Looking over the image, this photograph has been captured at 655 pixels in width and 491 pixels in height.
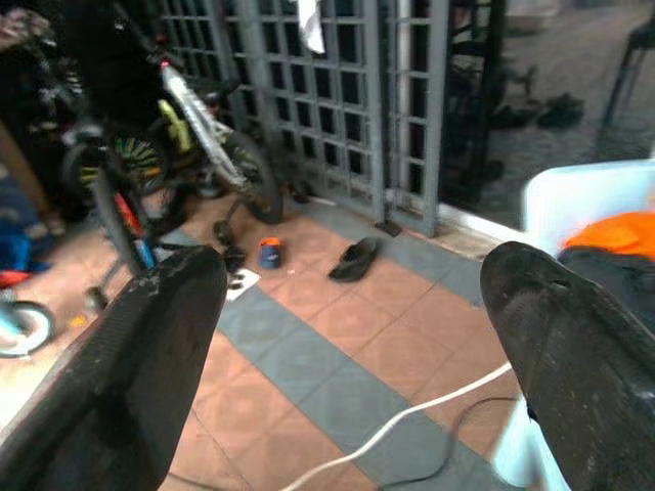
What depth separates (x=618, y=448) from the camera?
6.1 cm

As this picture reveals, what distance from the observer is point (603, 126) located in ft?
3.537

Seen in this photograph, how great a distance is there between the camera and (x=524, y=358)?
0.085 meters

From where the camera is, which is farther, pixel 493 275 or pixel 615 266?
pixel 615 266

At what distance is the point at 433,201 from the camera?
1.387 metres

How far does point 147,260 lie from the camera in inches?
51.81

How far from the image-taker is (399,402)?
1.035 meters

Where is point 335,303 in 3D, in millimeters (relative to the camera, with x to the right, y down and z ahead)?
(12, 188, 1311)

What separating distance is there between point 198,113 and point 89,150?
52.2cm

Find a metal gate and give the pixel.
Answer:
(338, 92)

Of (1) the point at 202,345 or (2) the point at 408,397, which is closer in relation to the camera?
(1) the point at 202,345

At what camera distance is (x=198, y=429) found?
1042 mm

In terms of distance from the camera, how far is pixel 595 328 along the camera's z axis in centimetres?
6.6

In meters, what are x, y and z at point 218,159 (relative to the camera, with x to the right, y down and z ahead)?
(-0.448, -0.336, 1.657)

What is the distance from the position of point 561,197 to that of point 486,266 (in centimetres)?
51.9

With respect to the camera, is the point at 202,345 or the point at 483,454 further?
the point at 483,454

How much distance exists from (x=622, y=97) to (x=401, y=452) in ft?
3.301

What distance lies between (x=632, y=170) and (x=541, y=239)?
0.136 meters
